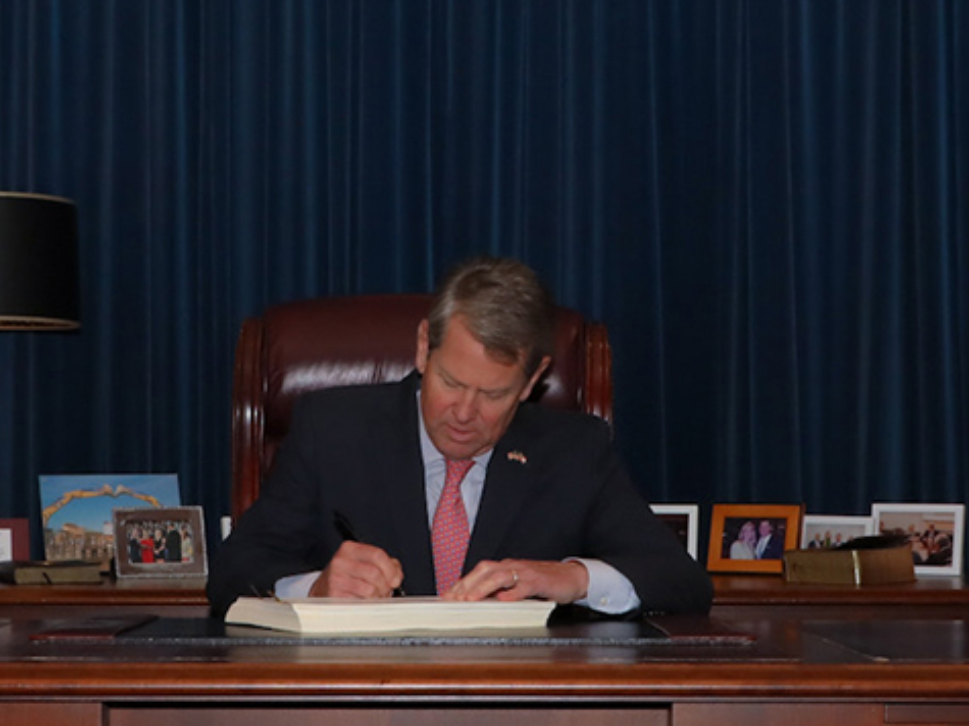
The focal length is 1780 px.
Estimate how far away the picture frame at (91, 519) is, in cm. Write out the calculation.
Edge pixels: (41, 504), (180, 501)
Real size ≈ 28.6 cm
Apparent size = √((180 − 41)² + (504 − 501)²) = 139 px
Distance from the camera = focal length × real size / apparent size = 1780 × 28.6 / 139 = 366.2 cm
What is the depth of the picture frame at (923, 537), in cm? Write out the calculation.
Edge pixels: (867, 534), (964, 533)
Real size ≈ 20.0 cm
Apparent size = √((964 − 867)² + (534 − 533)²) = 97 px
Distance from the camera = focal length × real size / apparent size = 1780 × 20.0 / 97 = 367.0 cm
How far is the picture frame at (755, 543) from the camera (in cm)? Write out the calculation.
Edge pixels: (709, 539), (800, 539)
Real size ≈ 18.5 cm
Apparent size = 800 − 709 = 91 px
Distance from the camera = focal length × real size / apparent size = 1780 × 18.5 / 91 = 361.9 cm
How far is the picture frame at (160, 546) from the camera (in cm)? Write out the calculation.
Edge pixels: (114, 546), (206, 546)
Real size ≈ 18.7 cm
Apparent size = 206 − 114 = 92 px
Distance from the camera = focal length × real size / apparent size = 1780 × 18.7 / 92 = 361.8 cm
